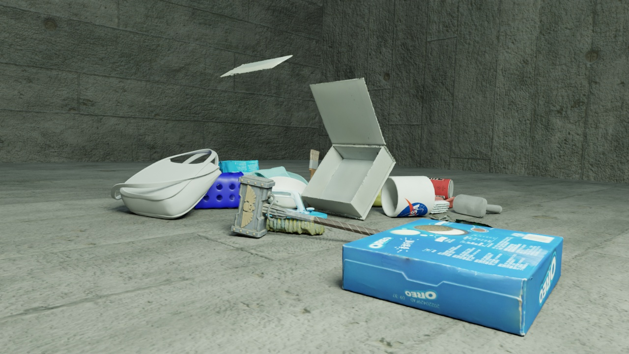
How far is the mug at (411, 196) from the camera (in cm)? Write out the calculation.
Opposite edges: (381, 195), (435, 195)
Real span across the view ≈ 12.5 cm
Span in pixels = 435 - 381 = 54 px
Focal length ≈ 450 px
Depth = focal length × real span / span in pixels = 450 × 12.5 / 54 = 104.2 cm
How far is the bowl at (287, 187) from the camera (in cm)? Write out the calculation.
Opposite edges: (271, 188), (304, 188)
Real span across the view ≈ 8.0 cm
Span in pixels = 304 - 271 = 33 px
Depth = focal length × real span / span in pixels = 450 × 8.0 / 33 = 109.1 cm
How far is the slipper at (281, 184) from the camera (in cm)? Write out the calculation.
Opposite edges: (245, 173), (293, 199)
Real span across the view ≈ 14.9 cm
Span in pixels = √((293 - 245)² + (199 - 173)²) = 55 px
Depth = focal length × real span / span in pixels = 450 × 14.9 / 55 = 121.9 cm
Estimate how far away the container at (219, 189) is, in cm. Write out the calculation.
Opposite edges: (194, 206), (238, 206)
Real span across the view ≈ 10.3 cm
Span in pixels = 238 - 194 = 44 px
Depth = focal length × real span / span in pixels = 450 × 10.3 / 44 = 105.3 cm
